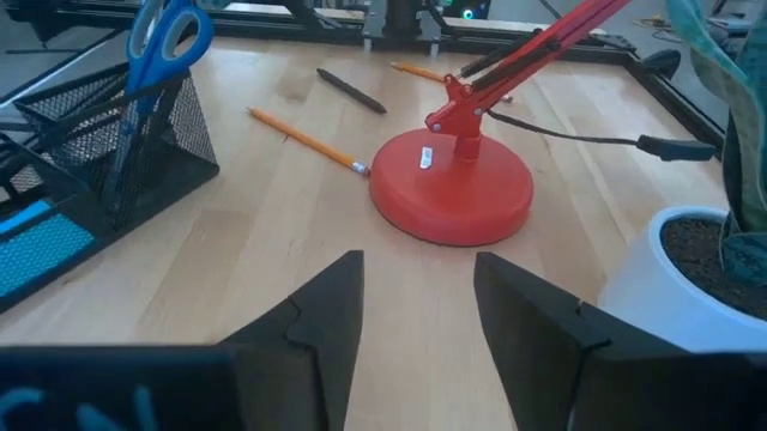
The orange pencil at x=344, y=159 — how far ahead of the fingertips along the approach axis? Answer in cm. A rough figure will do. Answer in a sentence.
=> The along-axis distance from the fingertips to the orange pencil at x=344, y=159 works out to 29 cm.
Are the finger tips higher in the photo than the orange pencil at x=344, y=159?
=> No.
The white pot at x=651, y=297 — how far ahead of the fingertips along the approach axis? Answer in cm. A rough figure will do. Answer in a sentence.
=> The along-axis distance from the fingertips to the white pot at x=651, y=297 works out to 10 cm.
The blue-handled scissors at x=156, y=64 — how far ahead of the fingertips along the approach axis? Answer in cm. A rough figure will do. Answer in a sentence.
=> The along-axis distance from the fingertips to the blue-handled scissors at x=156, y=64 works out to 21 cm.
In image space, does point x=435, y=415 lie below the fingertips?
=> Yes.
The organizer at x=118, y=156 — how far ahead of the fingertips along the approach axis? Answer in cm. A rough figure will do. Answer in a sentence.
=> The along-axis distance from the fingertips to the organizer at x=118, y=156 works out to 19 cm.
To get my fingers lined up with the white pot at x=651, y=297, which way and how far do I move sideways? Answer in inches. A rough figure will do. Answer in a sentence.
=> Seen from the wrist camera, the white pot at x=651, y=297 is offset from the fingertips by 6 in right.
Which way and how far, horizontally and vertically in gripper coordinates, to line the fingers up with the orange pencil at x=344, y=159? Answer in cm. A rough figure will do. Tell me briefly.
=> It's 5 cm left and 3 cm down.
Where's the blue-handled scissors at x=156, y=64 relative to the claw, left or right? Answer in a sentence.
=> Measured against the claw, the blue-handled scissors at x=156, y=64 lies left.
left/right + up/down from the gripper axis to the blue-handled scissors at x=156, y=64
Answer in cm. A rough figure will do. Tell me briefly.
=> The gripper should go 18 cm left and 6 cm up.
